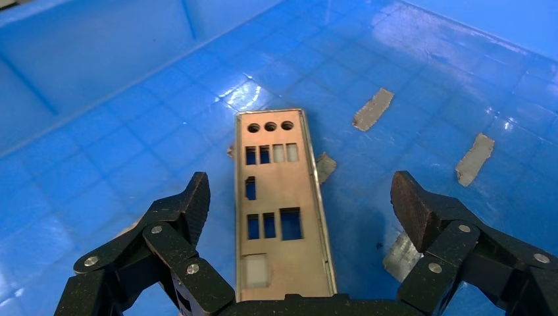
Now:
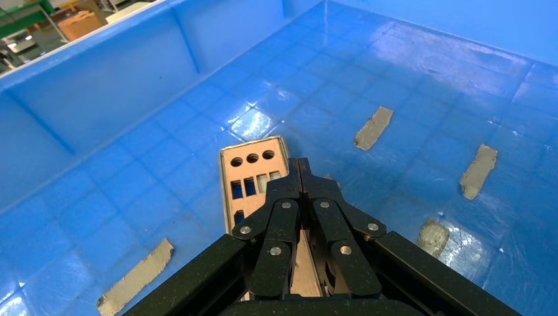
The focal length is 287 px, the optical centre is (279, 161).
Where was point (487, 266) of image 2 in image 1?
hidden
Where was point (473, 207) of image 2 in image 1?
[467, 193]
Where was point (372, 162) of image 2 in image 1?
[370, 144]
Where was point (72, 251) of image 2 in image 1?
[52, 214]
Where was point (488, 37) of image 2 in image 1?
[494, 27]
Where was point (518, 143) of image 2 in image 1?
[514, 135]
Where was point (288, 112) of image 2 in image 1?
[287, 87]
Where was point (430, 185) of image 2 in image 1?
[426, 169]
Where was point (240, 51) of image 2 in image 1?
[239, 21]
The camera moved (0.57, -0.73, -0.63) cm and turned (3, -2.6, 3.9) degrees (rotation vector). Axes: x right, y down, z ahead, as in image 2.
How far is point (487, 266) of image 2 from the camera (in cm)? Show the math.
Match in image 1: hidden, so can't triangulate
Depth ≈ 15.3 cm
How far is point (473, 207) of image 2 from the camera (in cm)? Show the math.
Match in image 1: (467, 193)
Lens distortion: small
With the camera's turn undone = (467, 193) rotated by (-3, 2.6, -3.9) degrees = (490, 196)
Shift in x = 490 - 473 = 17 px
Pixels from centre = 490 - 279 = 211 px
Depth = (focal length · move right - pixels from centre · move ahead) / shift = (287 · 0.57 - 211 · (-0.63)) / 17 = (163.59 - (-132.93)) / 17 = 296.52 / 17 = 17.4 cm
